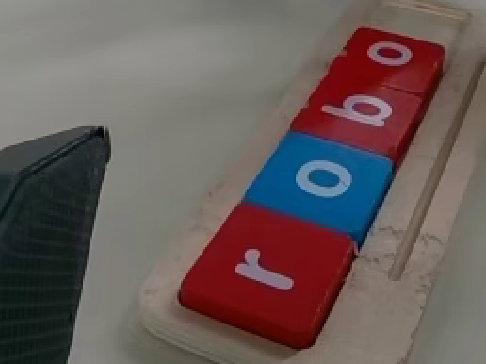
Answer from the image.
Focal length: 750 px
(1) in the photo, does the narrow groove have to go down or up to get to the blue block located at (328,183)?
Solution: down
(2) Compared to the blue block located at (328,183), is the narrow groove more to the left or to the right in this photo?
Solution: right
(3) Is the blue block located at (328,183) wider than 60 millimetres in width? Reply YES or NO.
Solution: NO
